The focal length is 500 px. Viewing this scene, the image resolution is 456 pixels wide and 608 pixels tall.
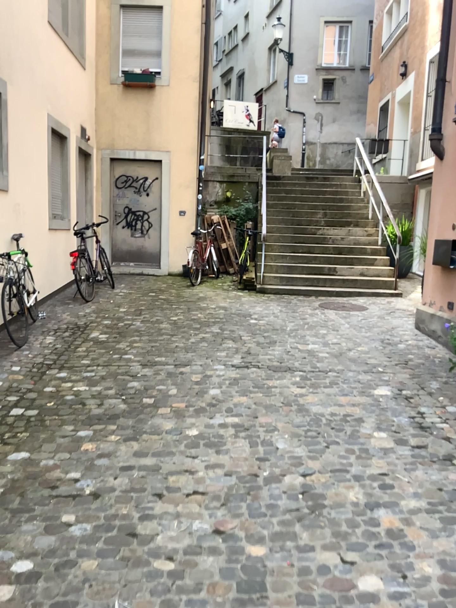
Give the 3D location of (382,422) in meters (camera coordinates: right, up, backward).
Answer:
(1.08, -0.87, -3.49)

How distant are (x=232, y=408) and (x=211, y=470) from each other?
0.87 meters

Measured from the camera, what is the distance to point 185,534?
2.34 m

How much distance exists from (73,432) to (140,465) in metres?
0.65

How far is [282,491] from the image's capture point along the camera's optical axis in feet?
8.77

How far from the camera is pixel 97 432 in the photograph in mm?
3318

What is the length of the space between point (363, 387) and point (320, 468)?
141 cm

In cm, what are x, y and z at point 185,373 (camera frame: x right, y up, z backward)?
(-37, -67, -445)

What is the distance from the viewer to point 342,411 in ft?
12.1

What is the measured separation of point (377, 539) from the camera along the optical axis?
2311mm

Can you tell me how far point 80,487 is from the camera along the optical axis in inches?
106

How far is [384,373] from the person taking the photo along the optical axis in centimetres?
450

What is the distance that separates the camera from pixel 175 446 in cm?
314

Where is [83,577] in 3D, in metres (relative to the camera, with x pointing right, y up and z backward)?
(-0.59, -1.15, -2.07)

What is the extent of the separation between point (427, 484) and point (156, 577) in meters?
1.55

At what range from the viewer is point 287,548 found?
7.40 feet
